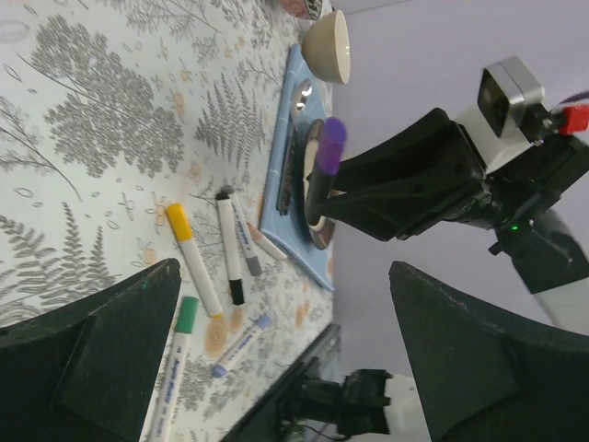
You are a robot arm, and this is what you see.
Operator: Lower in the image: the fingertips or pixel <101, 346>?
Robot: pixel <101, 346>
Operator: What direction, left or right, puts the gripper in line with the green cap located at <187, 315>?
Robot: left
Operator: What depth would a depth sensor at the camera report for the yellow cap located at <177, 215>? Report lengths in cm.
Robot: 28.8
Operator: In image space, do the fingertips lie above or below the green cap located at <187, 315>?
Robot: above
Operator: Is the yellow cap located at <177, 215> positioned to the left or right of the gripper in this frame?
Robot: left
